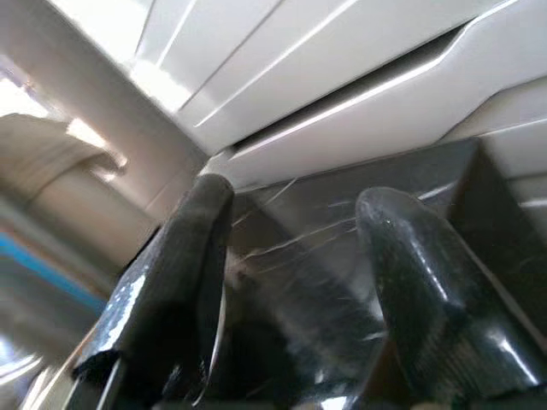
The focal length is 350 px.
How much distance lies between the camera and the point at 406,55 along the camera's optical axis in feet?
0.750

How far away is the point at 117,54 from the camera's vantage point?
441 mm

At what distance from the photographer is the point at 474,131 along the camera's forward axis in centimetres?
22.7

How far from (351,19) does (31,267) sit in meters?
0.352

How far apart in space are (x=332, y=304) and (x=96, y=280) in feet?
0.910

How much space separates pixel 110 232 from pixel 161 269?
415mm

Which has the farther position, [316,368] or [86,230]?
[86,230]

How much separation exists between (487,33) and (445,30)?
22 mm

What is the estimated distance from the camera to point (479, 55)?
0.189m

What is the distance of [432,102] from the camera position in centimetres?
22.6

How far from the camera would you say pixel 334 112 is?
289 millimetres

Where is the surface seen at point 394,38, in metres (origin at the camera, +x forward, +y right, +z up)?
(0.213, 0.075, 0.101)

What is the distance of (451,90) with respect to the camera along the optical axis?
0.697ft

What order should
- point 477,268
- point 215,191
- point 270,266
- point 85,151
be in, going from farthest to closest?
1. point 85,151
2. point 270,266
3. point 215,191
4. point 477,268

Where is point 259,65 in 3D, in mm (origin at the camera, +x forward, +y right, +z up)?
(305, -12, 120)

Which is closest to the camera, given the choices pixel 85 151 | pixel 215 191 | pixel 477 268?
pixel 477 268

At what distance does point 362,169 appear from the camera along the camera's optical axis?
0.250m

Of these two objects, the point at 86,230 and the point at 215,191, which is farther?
the point at 86,230

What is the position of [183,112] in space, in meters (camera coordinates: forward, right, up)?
(0.461, -0.121, 0.118)

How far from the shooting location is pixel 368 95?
257 mm

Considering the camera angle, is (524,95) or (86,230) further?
(86,230)

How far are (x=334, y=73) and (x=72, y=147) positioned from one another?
1.186 ft

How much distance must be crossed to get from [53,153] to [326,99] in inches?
13.91
